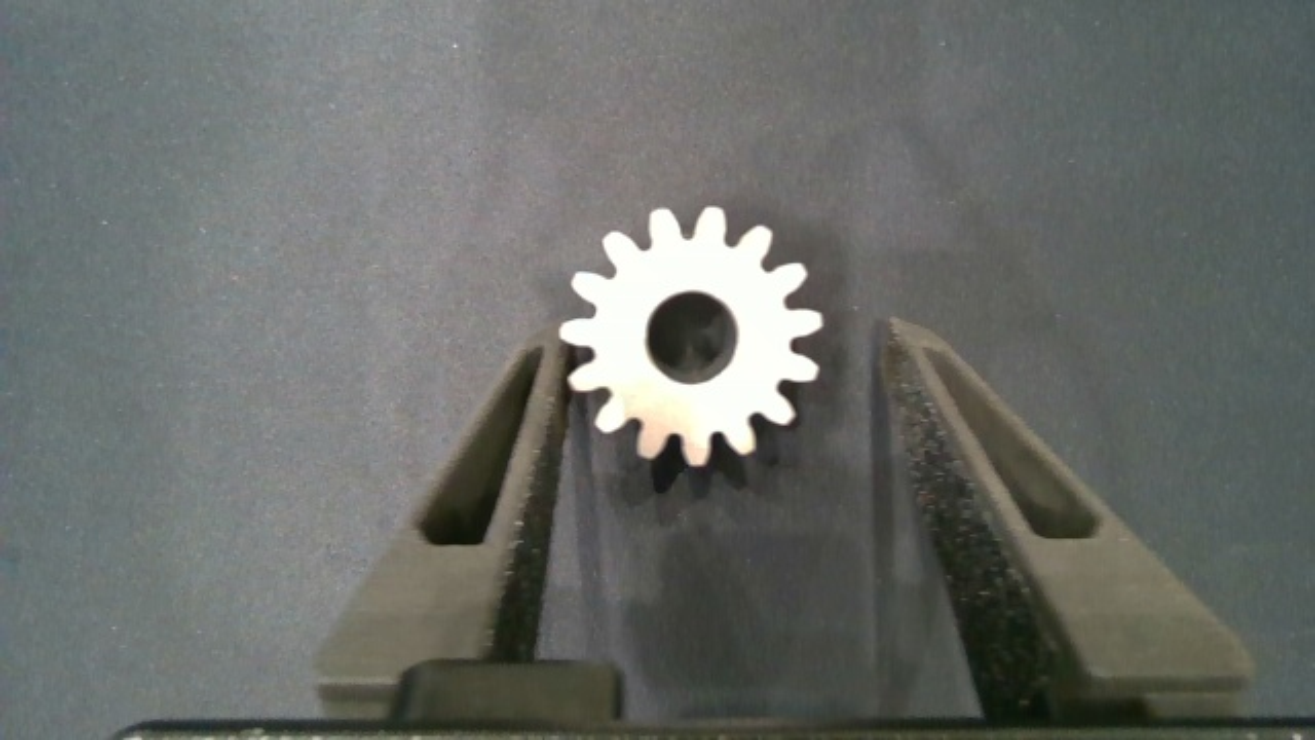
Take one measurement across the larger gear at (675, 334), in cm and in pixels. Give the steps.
True size ≈ 3.7 cm
Edge pixels: (562, 325), (789, 344)
Apparent size = √((789 − 562)² + (344 − 325)²) = 228 px
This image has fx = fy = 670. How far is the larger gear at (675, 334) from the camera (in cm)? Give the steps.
Distance = focal length × true size ÷ apparent size = 670 × 3.7 ÷ 228 = 10.9 cm
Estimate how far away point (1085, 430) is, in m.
0.135
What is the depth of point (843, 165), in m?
0.129
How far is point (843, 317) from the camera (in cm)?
13.2
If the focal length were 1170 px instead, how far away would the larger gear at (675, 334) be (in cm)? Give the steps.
Distance = focal length × true size ÷ apparent size = 1170 × 3.7 ÷ 228 = 19.0 cm
